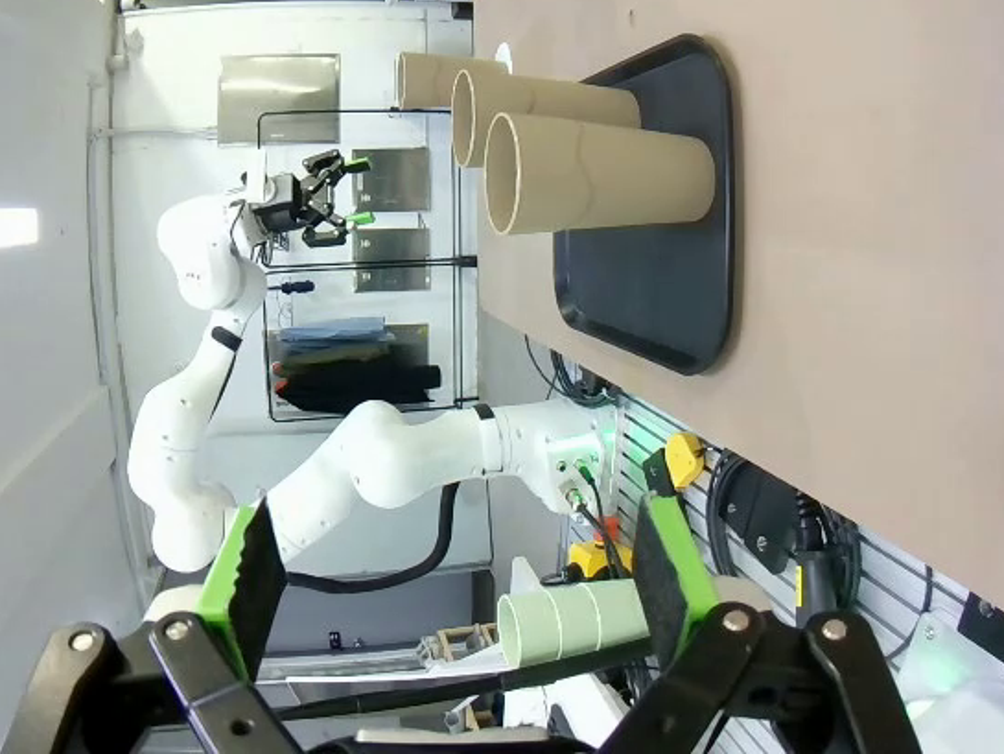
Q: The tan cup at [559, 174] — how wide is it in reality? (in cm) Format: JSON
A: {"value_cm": 7.1}
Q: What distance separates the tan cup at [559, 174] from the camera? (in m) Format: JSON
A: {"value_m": 0.424}
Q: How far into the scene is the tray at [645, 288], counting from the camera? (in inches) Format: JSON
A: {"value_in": 22.7}
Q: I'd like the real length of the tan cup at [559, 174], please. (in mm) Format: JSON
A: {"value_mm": 171}
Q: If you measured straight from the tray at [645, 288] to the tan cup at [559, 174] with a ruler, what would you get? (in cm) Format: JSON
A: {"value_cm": 19.5}
